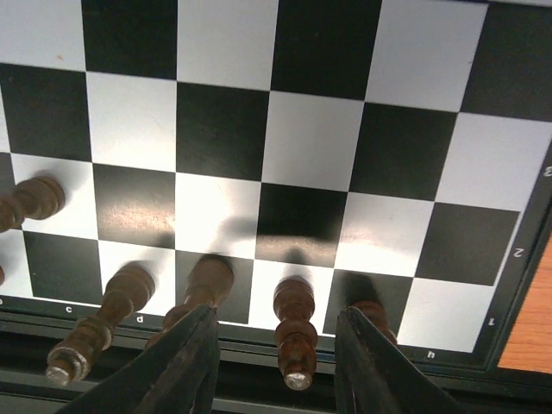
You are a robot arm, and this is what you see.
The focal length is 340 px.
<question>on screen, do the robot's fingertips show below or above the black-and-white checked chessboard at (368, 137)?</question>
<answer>below</answer>
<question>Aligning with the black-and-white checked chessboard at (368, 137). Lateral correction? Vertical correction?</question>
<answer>right by 3.0 cm and up by 4.3 cm</answer>
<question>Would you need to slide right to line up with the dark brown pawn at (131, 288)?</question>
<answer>no</answer>
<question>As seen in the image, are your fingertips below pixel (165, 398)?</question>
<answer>no</answer>
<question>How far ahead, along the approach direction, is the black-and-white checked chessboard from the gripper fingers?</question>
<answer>4.4 cm</answer>
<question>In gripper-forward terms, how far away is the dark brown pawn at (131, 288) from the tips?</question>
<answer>3.0 cm</answer>
